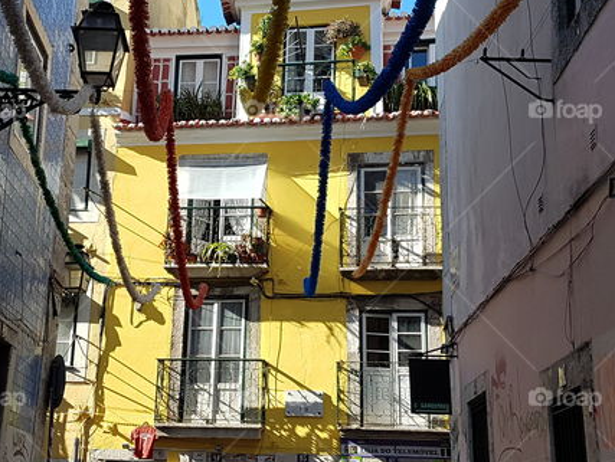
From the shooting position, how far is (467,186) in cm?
1206

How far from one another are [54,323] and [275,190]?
373 inches

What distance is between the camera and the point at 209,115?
75.2 ft

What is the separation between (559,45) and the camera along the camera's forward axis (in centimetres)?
761

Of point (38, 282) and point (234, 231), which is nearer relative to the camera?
point (38, 282)

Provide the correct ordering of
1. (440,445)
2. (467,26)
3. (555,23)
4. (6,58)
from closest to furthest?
(555,23) < (6,58) < (467,26) < (440,445)

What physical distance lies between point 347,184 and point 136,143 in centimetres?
465

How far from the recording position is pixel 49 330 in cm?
1275

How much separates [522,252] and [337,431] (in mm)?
12152

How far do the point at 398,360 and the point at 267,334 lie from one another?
8.58ft

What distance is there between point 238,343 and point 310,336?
145cm

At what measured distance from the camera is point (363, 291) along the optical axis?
21046 millimetres

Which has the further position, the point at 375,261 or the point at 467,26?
the point at 375,261

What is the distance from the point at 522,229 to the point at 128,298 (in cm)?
1361

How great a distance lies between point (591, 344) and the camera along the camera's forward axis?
6823mm

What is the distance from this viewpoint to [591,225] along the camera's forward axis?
22.1 feet

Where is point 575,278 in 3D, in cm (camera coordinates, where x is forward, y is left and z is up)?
(719, -178, -31)

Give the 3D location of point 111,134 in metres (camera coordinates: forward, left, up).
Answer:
(22.45, 4.21, 2.07)

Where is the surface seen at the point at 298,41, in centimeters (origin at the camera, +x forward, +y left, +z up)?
(2283, 19, 412)

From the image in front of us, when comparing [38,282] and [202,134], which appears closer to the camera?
[38,282]

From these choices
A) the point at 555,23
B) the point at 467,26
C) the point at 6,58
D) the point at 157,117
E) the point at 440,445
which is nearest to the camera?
the point at 157,117

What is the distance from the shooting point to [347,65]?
2231 cm

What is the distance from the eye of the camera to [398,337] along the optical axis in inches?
819
